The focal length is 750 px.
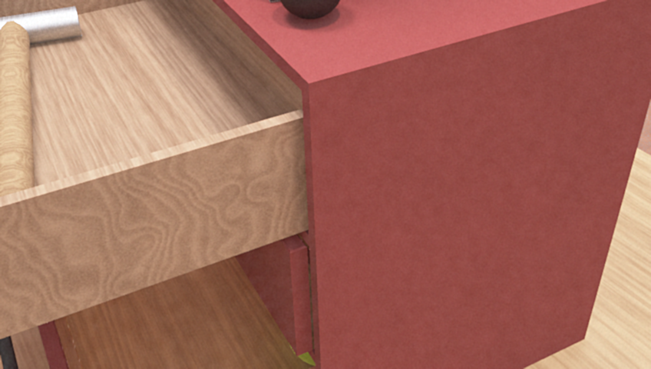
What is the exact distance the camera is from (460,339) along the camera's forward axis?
58.3 centimetres

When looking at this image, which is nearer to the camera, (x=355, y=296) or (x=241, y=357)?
(x=355, y=296)

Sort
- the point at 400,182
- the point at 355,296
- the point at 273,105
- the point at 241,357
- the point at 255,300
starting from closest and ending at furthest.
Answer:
the point at 400,182 → the point at 355,296 → the point at 273,105 → the point at 241,357 → the point at 255,300

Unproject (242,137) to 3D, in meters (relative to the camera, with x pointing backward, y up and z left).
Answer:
(-0.400, 0.025, 0.044)

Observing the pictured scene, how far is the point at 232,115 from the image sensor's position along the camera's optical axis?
562mm

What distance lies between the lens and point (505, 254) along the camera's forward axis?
21.58 inches

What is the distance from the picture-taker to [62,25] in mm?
653

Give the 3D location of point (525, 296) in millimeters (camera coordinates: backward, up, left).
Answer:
(-593, -88, -158)

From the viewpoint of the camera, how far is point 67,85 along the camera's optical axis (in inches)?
23.78

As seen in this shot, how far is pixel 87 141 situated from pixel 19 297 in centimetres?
17.5

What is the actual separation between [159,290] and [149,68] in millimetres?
225

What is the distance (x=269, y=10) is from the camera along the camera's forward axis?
1.490 feet

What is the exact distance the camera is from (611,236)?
606 mm

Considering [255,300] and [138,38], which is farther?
[255,300]

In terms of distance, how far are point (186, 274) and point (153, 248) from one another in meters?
0.338

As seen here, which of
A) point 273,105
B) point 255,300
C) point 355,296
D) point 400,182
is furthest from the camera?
point 255,300

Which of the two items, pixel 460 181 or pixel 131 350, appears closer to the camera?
pixel 460 181

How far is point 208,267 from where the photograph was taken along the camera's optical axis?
751 millimetres

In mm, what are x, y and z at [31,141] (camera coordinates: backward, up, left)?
(-514, 30, 201)

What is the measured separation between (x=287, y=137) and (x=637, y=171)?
60.6cm

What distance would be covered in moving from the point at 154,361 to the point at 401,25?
385mm

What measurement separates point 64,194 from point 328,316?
19.6 centimetres

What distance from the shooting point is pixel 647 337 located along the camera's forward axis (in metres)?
0.681
